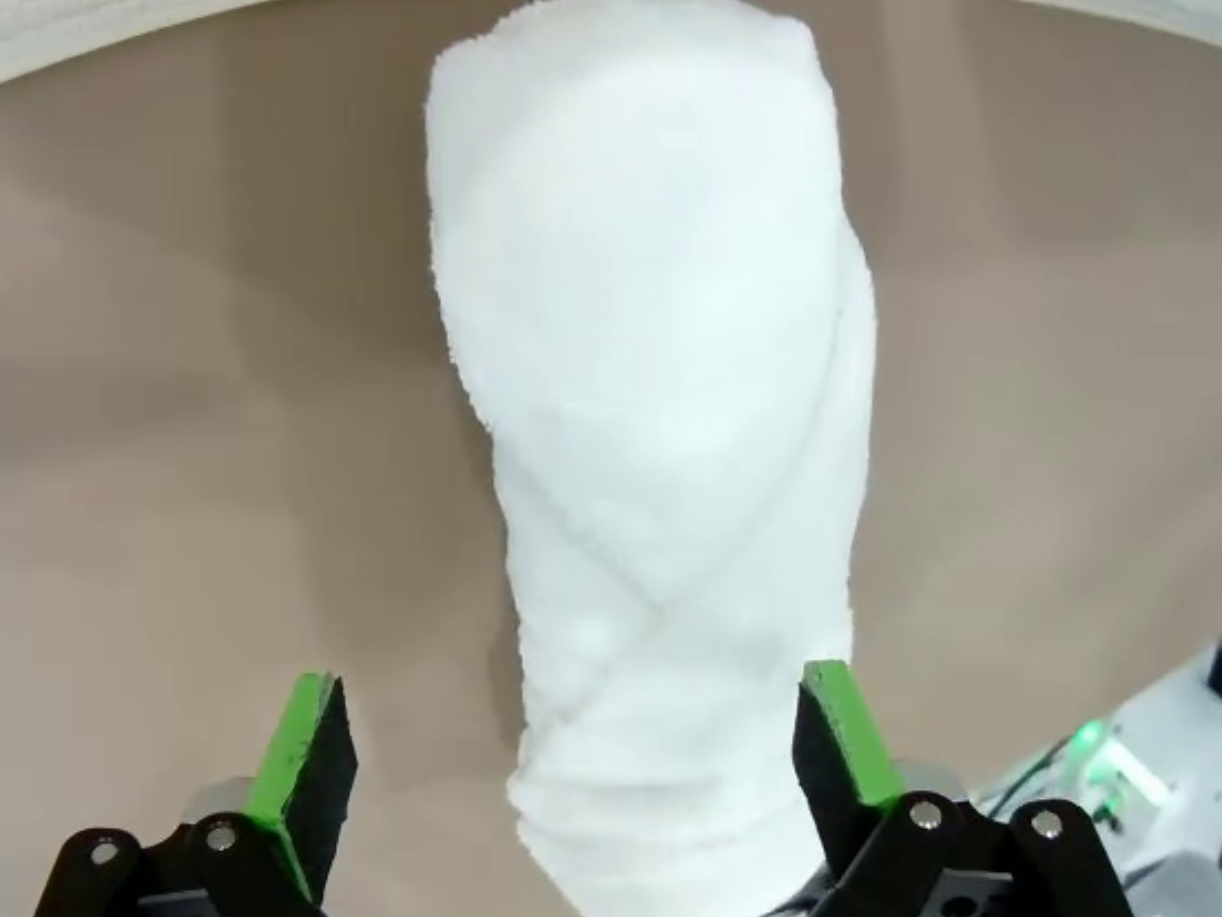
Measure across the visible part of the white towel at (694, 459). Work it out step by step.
Real size ≈ 7.4 cm
Endpoints: (495, 488), (869, 434)
Size in pixels = √((869 - 495)² + (488 - 434)²) = 378 px
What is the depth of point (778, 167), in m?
0.13
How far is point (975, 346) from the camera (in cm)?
23.2
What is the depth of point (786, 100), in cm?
12.7
